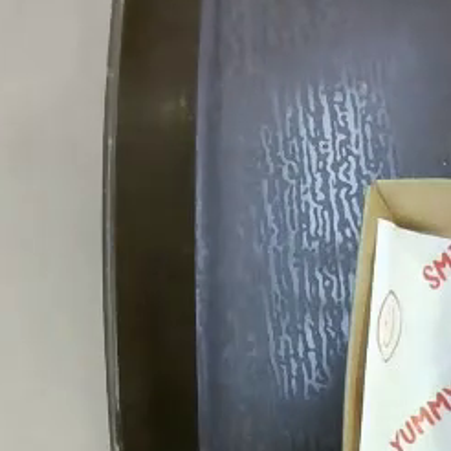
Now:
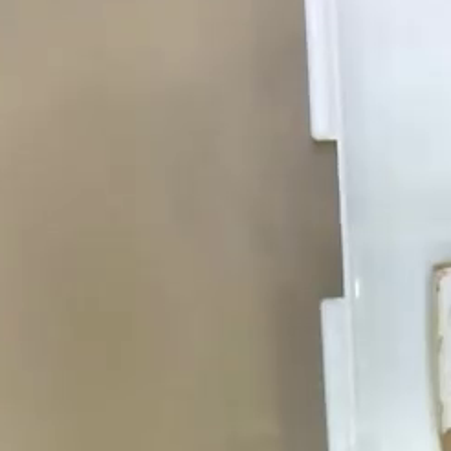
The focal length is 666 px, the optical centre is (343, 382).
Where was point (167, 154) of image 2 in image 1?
out of view
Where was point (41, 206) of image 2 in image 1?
out of view
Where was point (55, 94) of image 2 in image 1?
out of view
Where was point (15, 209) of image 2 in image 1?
out of view
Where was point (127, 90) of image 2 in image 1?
out of view
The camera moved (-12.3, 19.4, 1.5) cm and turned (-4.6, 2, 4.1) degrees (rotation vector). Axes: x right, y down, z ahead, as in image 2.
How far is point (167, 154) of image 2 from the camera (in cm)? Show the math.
Match in image 1: out of view, so can't triangulate
Depth by eye ~ 40.0 cm
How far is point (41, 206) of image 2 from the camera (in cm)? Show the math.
Match in image 1: out of view, so can't triangulate
Depth by eye ~ 40.2 cm
